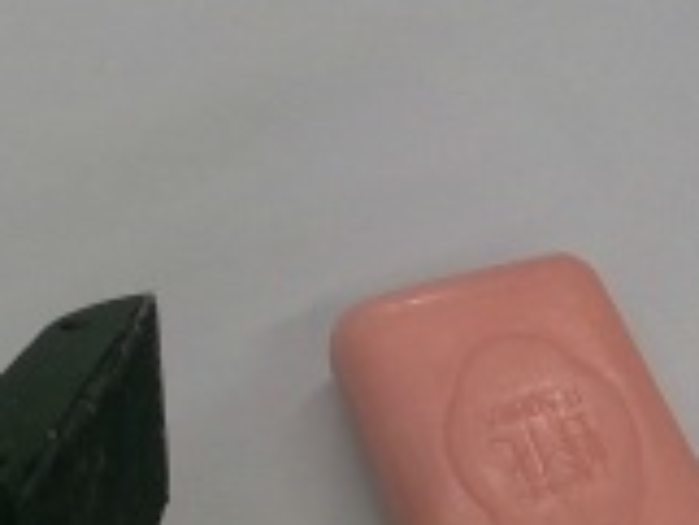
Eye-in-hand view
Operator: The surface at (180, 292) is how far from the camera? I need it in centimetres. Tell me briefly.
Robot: The surface at (180, 292) sits 20.2 centimetres from the camera.
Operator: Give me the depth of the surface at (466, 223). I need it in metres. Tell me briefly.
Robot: The camera is separated from the surface at (466, 223) by 0.216 metres.
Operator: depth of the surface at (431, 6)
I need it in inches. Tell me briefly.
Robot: Seen from the camera, the surface at (431, 6) lies at a depth of 10.0 inches.
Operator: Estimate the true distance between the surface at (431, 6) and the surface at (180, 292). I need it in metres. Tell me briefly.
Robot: The estimated distance from the surface at (180, 292) to the surface at (431, 6) is 0.109 metres.
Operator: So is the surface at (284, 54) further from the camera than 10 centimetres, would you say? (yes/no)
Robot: yes
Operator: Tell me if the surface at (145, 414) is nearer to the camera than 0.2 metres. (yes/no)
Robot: yes
